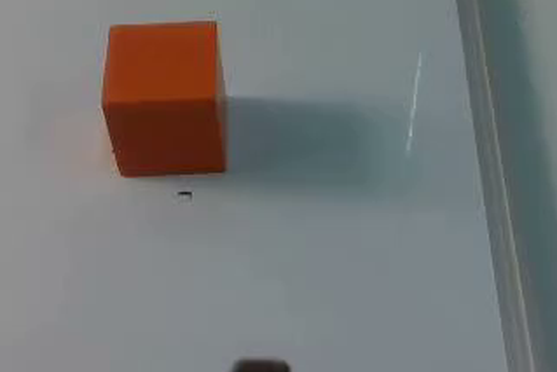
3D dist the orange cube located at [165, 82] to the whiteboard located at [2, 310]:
12 cm
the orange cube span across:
5 cm
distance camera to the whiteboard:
44 cm
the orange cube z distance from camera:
45 cm
